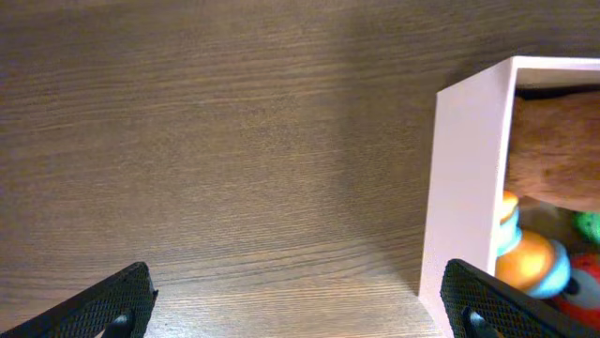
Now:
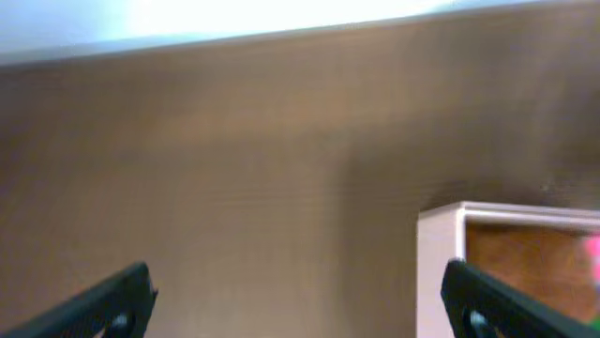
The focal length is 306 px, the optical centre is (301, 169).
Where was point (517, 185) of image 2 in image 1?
[573, 45]
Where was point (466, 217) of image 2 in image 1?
[517, 75]
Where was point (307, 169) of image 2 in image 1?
[297, 37]
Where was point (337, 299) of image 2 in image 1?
[338, 194]
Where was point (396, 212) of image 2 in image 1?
[410, 88]
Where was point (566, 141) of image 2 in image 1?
out of view
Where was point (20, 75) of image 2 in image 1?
out of view
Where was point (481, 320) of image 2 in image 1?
on the gripper
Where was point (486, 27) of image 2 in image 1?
out of view
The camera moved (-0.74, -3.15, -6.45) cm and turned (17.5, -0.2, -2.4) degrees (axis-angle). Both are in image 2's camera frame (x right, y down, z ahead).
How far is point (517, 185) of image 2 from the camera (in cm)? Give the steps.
Match in image 1: (573, 45)
Lens distortion: small
Without the rotation = (573, 45) rotated by (-17.5, 0.2, 2.4) degrees = (560, 155)
Parallax in x = 560 − 517 = 43 px
Pixels from centre = 560 − 301 = 259 px
Depth = (focal length × move right − pixels from centre × move ahead) / parallax = (306 × (-0.74) − 259 × (-6.45)) / 43 = (-226.44 − (-1670.55)) / 43 = 1444.11 / 43 = 33.6 cm
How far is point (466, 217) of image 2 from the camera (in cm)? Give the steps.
Match in image 1: (517, 75)
Lens distortion: small
Without the rotation = (517, 75) rotated by (-17.5, 0.2, 2.4) degrees = (512, 180)
Parallax in x = 512 − 466 = 46 px
Pixels from centre = 512 − 301 = 211 px
Depth = (focal length × move right − pixels from centre × move ahead) / parallax = (306 × (-0.74) − 211 × (-6.45)) / 46 = (-226.44 − (-1360.95)) / 46 = 1134.51 / 46 = 24.7 cm
